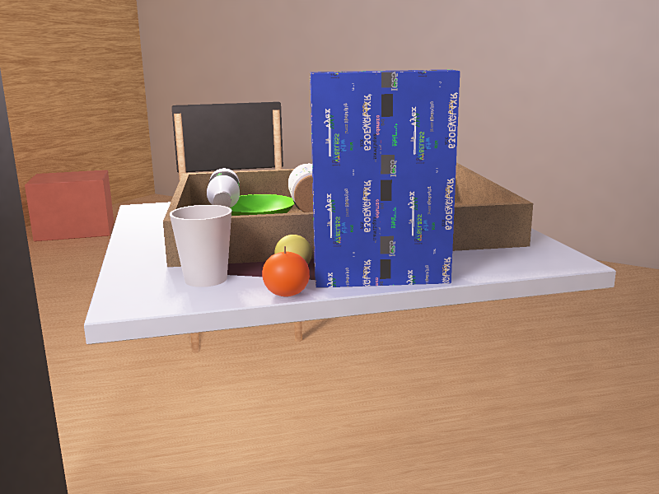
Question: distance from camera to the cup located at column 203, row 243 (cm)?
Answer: I'd estimate 91.6 centimeters.

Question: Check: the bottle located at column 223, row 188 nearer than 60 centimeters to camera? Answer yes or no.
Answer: no

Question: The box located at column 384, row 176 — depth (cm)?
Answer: The camera is 89.0 centimeters from the box located at column 384, row 176.

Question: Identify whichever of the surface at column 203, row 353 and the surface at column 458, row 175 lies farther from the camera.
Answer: The surface at column 203, row 353, it's more distant.

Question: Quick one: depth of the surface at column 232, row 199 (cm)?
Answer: Looks like 117.2 centimeters.

